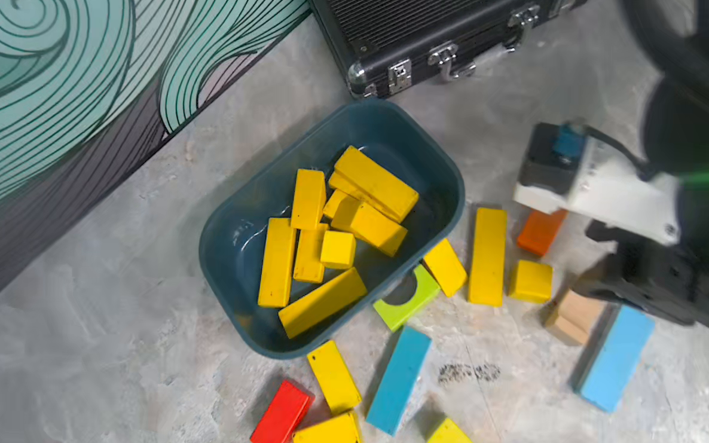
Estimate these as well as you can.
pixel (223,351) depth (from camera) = 410 millimeters
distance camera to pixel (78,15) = 387 millimeters
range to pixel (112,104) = 457 millimeters
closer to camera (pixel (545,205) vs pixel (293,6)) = pixel (545,205)
